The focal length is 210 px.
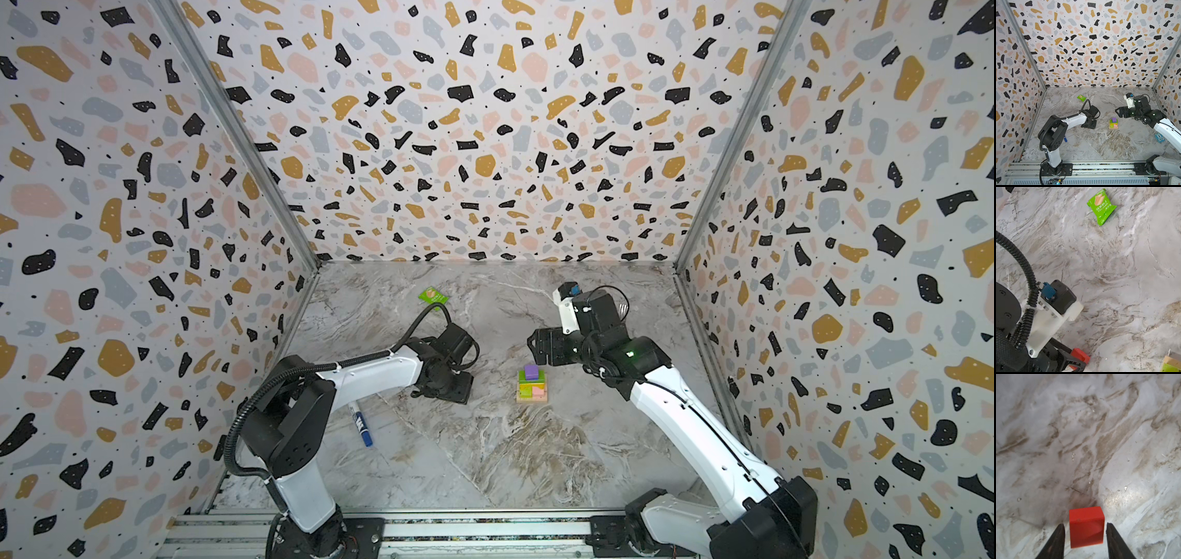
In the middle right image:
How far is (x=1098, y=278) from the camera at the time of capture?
0.437 m

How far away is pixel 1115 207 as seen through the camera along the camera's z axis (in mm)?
474

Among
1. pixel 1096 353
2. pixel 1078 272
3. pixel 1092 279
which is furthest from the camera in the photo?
pixel 1078 272

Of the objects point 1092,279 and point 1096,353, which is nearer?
point 1096,353

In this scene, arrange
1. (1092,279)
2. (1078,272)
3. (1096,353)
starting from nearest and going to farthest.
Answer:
(1096,353), (1092,279), (1078,272)

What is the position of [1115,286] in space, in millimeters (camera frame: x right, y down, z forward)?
(55, 14, 405)

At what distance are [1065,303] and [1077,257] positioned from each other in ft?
0.715

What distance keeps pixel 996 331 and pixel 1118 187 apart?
430 millimetres

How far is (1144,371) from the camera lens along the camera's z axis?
0.308m

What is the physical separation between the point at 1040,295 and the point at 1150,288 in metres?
0.185

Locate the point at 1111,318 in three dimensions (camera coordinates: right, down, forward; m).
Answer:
(0.044, 0.067, 0.382)

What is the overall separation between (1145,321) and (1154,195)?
0.263m

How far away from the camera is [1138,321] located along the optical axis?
349mm

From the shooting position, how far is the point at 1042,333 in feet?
0.886

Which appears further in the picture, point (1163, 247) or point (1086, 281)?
point (1086, 281)

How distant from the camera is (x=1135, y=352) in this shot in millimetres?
329

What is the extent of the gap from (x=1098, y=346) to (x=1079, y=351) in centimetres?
3.4

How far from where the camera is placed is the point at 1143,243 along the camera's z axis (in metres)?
0.413

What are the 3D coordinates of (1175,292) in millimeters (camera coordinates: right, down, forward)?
(148, 19, 333)

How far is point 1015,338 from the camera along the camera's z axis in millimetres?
224

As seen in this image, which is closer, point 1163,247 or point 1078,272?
point 1163,247

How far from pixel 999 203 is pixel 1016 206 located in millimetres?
132

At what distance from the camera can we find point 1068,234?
53.9 centimetres
